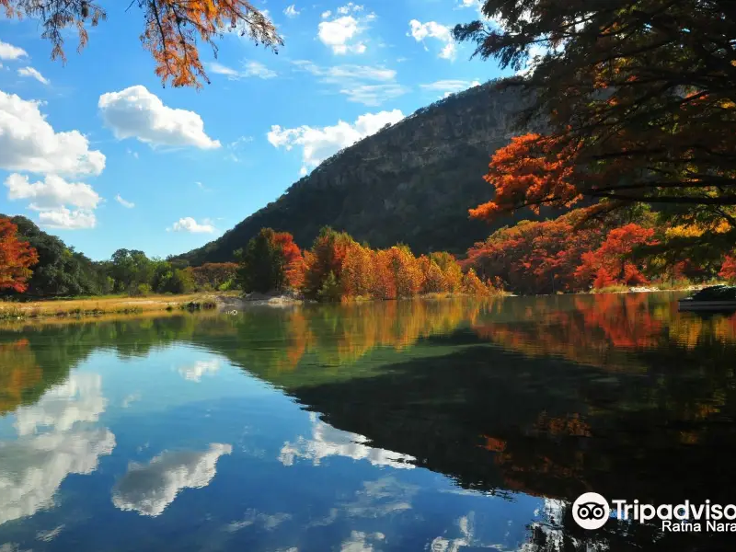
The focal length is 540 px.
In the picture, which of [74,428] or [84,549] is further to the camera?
[74,428]

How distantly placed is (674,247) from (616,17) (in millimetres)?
7084

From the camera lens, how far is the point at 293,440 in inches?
252

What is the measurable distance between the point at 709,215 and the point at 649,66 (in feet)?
24.5

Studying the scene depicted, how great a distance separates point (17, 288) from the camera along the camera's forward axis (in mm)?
45383

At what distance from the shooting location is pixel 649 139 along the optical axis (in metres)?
8.06

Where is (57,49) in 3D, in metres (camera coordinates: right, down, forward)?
(-3.53, -2.58, 6.17)

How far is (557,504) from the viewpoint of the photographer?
426cm

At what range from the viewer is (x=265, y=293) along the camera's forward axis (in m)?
65.6

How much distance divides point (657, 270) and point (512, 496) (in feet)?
39.5

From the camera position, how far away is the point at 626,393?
7.84 m

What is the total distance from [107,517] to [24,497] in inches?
44.6

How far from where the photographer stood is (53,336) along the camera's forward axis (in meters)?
22.3

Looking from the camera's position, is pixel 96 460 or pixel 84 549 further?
pixel 96 460

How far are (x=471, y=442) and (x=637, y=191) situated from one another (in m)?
7.74

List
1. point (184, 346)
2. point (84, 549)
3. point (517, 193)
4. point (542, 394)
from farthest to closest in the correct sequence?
point (184, 346)
point (517, 193)
point (542, 394)
point (84, 549)

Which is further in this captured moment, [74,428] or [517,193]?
[517,193]

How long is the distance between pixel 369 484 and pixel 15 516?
295cm

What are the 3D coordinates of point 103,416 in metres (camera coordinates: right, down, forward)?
(-3.91, 2.08, 8.03)

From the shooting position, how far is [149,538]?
12.9 ft

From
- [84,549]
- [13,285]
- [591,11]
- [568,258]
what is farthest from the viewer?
[568,258]

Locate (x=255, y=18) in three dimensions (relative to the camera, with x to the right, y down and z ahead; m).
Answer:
(-1.33, -3.04, 6.43)

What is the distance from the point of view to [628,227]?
5037cm
